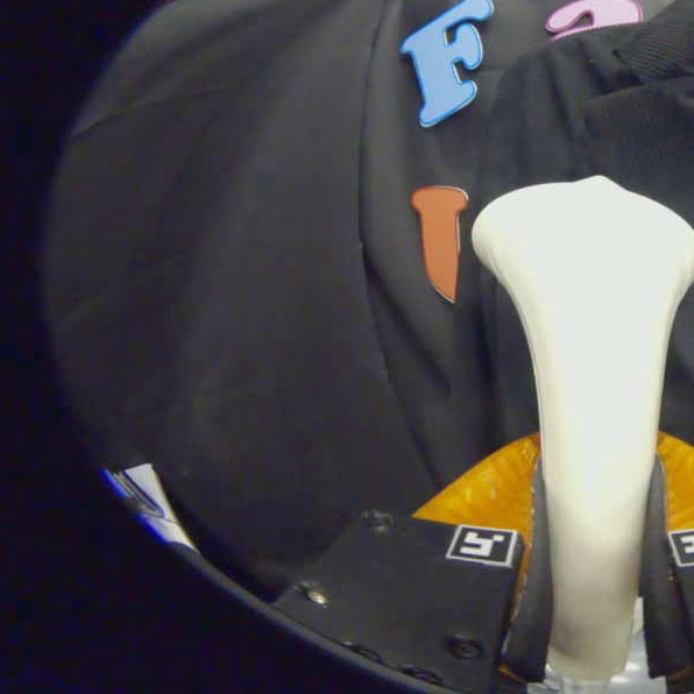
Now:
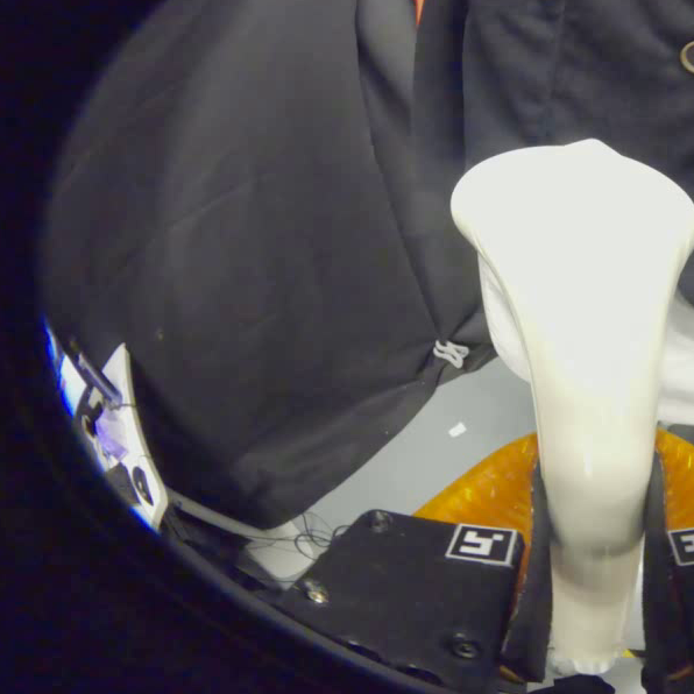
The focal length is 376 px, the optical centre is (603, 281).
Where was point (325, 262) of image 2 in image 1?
[341, 457]
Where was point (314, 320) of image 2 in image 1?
[330, 496]
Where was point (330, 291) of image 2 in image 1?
[344, 478]
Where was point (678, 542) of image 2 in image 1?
on the gripper
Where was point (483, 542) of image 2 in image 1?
on the gripper
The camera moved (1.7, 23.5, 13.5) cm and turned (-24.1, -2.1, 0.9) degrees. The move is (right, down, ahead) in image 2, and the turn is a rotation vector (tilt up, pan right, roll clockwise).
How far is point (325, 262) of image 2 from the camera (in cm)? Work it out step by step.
In image 1: (341, 457)
Lens distortion: too large to triangulate
Estimated depth ≈ 65.4 cm
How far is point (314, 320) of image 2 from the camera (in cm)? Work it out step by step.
In image 1: (330, 496)
Lens distortion: too large to triangulate
Estimated depth ≈ 68.3 cm
